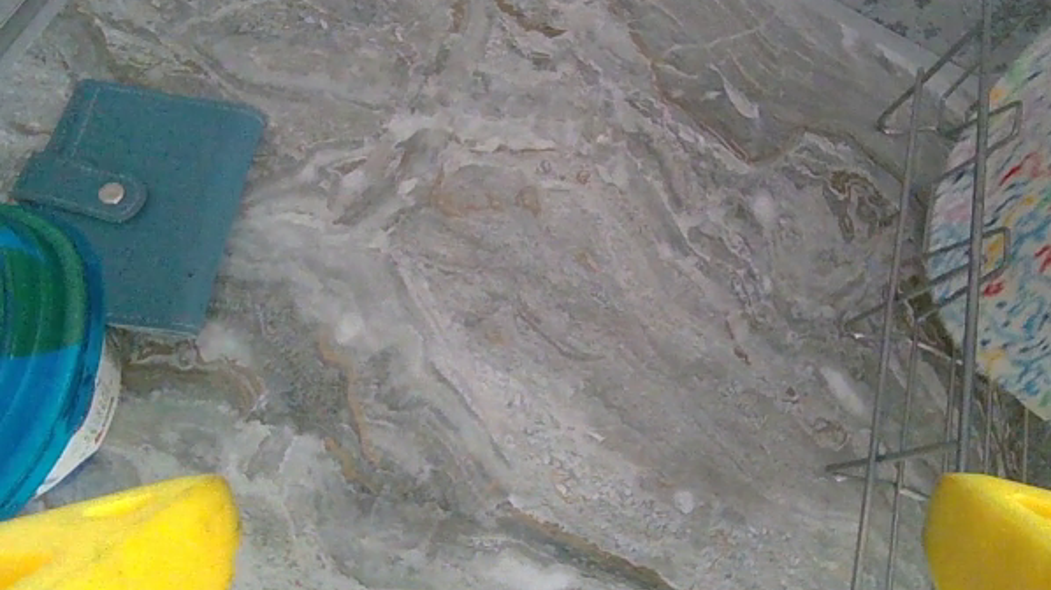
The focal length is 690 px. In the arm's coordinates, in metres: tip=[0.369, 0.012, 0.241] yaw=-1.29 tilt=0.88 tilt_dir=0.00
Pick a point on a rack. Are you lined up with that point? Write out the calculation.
Rack: pixel (990, 434)
Going straight down, the gripper lands at: (416, 528)
Gap right in the image ~ 0.324 m
Gap up in the image ~ 0.051 m
Image right, in the arm's axes = (cos(yaw), sin(yaw)) = (cos(-1.29), sin(-1.29)) = (0.277, -0.961)
Image up, in the arm's axes = (-sin(yaw), cos(yaw)) = (0.961, 0.277)
Move = gap right * image right + gap up * image up = 0.324 * (0.277, -0.961) + 0.051 * (0.961, 0.277) = (0.139, -0.297) m
Goal = tip + move = (0.369, 0.012) + (0.139, -0.297) = (0.508, -0.285) m
Distance to move = sqrt(0.139**2 + (-0.297)**2) = 0.328 m
Lined up (within 0.02 m)? 0.328 >= 0.02, so no
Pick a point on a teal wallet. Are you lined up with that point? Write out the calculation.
Teal wallet: pixel (143, 167)
Going straight down, the gripper lands at: (416, 528)
Gap right in the image ~ -0.128 m
Gap up in the image ~ 0.140 m
Image right, in the arm's axes = (cos(yaw), sin(yaw)) = (cos(-1.29), sin(-1.29)) = (0.277, -0.961)
Image up, in the arm's axes = (-sin(yaw), cos(yaw)) = (0.961, 0.277)
Move = gap right * image right + gap up * image up = -0.128 * (0.277, -0.961) + 0.140 * (0.961, 0.277) = (0.099, 0.162) m
Goal = tip + move = (0.369, 0.012) + (0.099, 0.162) = (0.468, 0.174) m
Distance to move = sqrt(0.099**2 + 0.162**2) = 0.190 m
Lined up (within 0.02 m)? 0.190 >= 0.02, so no
